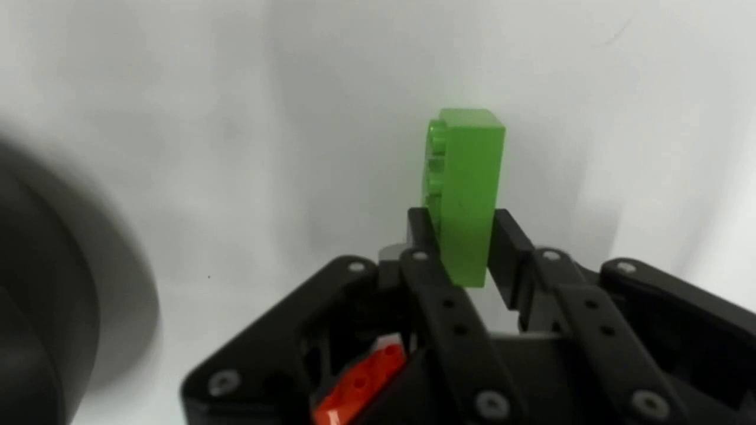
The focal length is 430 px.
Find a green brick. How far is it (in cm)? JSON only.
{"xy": [465, 133], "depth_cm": 14.3}
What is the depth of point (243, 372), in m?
0.082
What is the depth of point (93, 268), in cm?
20.7
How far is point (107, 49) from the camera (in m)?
0.165
